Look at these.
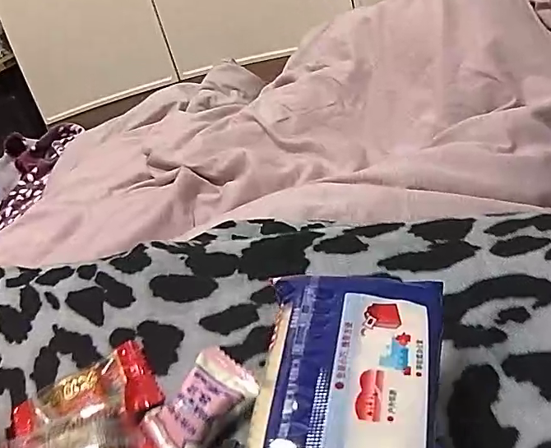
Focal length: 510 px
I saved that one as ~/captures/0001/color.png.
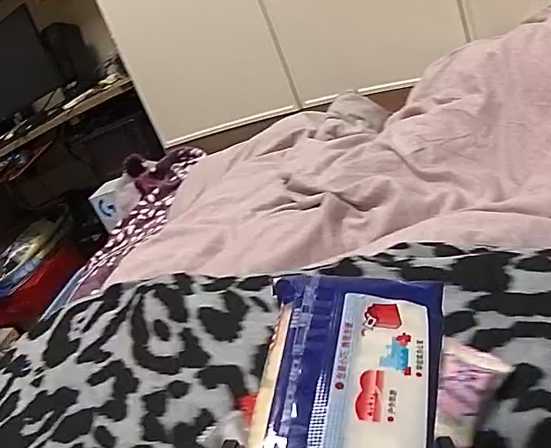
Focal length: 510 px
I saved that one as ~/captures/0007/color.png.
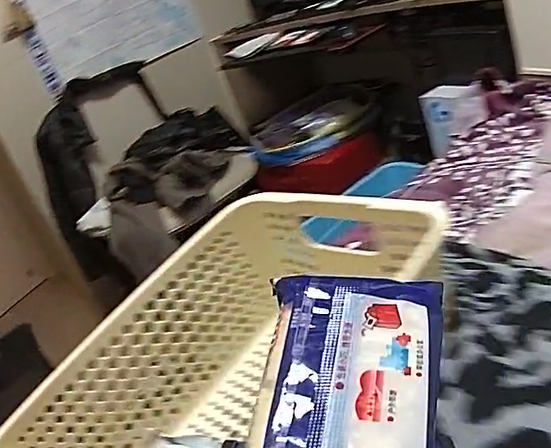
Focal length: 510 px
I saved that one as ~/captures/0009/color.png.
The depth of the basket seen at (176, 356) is 0.367 m.
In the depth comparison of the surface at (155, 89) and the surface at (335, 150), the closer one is the surface at (335, 150).
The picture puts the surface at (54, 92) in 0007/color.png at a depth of 1.872 m.
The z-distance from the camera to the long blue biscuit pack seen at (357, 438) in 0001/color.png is 0.104 m.
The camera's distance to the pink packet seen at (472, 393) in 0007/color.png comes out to 0.176 m.
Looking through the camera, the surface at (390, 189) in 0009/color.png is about 1.500 m away.
